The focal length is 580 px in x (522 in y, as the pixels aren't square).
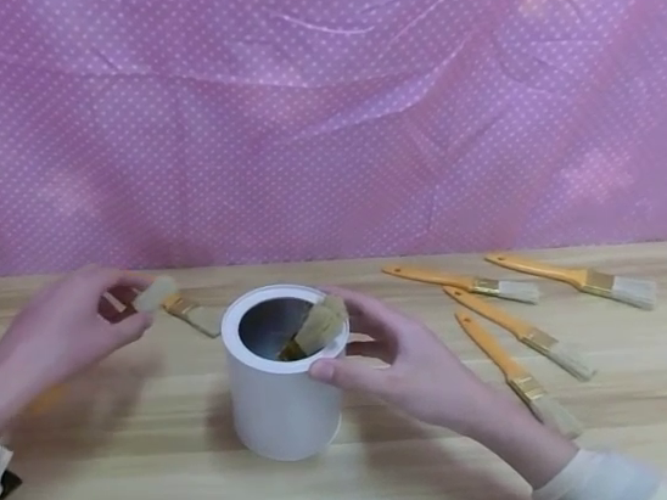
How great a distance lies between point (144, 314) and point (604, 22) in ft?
1.69

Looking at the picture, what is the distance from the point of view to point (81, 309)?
0.42 metres

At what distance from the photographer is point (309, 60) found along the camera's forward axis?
0.53 metres

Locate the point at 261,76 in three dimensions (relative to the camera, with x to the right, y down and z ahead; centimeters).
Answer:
(-6.8, -18.0, 53.4)

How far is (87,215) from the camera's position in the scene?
2.138 feet

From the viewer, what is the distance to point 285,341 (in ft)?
1.62

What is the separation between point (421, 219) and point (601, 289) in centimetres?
22.0

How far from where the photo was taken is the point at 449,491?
512 millimetres

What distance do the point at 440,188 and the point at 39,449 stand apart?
50.8 cm

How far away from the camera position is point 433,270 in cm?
73.3

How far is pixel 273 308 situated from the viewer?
48.9 cm

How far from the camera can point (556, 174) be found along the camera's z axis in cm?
70.2

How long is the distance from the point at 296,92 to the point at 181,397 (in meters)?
0.35

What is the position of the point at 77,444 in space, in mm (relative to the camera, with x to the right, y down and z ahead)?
(-231, 194, 518)

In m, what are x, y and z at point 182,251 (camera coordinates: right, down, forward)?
(-0.187, 0.003, 0.709)

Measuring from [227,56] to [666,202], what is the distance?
22.75 inches

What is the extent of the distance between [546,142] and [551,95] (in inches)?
2.50

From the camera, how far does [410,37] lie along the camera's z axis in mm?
532
